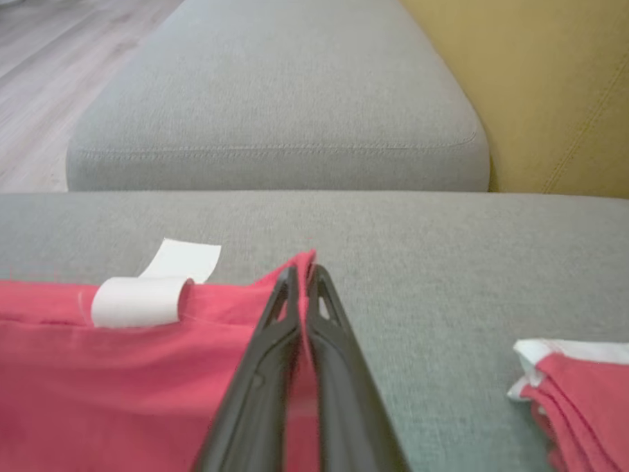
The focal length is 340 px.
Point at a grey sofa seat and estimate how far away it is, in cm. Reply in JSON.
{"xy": [287, 91], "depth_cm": 43.0}
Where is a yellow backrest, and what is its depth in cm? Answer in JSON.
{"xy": [591, 57], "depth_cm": 30.5}
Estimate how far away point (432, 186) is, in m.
0.41
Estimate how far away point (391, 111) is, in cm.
41.1
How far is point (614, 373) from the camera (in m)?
0.14
